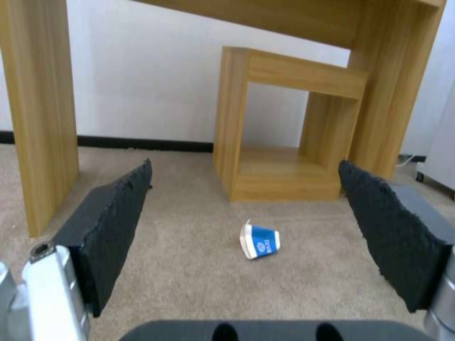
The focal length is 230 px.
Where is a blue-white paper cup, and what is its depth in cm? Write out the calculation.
Position in the image: (259, 242)
Endpoints: (240, 242), (278, 233)
Span in the image = √((278 − 240)² + (242 − 233)²) = 39 px
True span ≈ 12.6 cm
Depth = focal length × true span / span in the image = 230 × 12.6 / 39 = 74.3 cm
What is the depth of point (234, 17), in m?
0.955
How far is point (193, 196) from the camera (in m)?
0.967
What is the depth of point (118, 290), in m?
0.566
